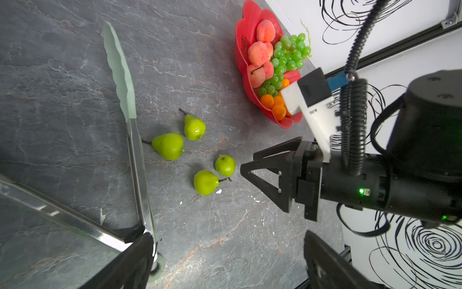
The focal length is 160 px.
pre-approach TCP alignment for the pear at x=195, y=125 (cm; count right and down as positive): (-4, -1)
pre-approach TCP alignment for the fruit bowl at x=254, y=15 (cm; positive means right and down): (5, -16)
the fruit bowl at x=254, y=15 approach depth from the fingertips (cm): 35
